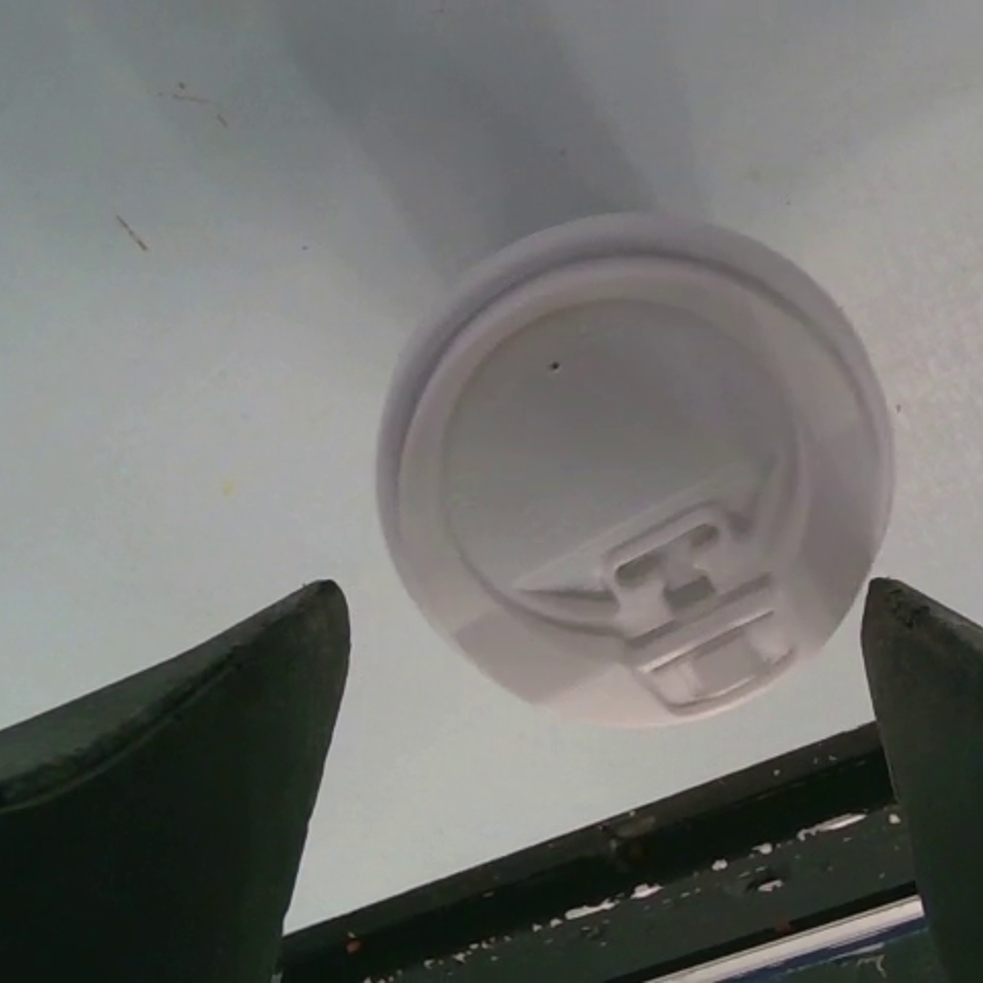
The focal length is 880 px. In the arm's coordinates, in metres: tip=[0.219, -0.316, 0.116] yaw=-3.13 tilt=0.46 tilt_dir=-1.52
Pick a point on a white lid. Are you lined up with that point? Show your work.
White lid: pixel (635, 439)
Where the gripper would land: (604, 590)
Offset right in the image ≈ 0.005 m
Offset up in the image ≈ 0.028 m
Image right, in the arm's axes = (cos(yaw), sin(yaw)) = (cos(-3.13), sin(-3.13)) = (-1.000, -0.012)
Image up, in the arm's axes = (-sin(yaw), cos(yaw)) = (0.012, -1.000)
Move = offset right × image right + offset up × image up = 0.005 × (-1.000, -0.012) + 0.028 × (0.012, -1.000) = (-0.005, -0.028) m
New position = tip + move = (0.219, -0.316) + (-0.005, -0.028) = (0.214, -0.344) m
Distance to move = √((-0.005)² + (-0.028)²) = 0.028 m
Lined up (within 0.02 m)? 0.028 ≥ 0.02, so no
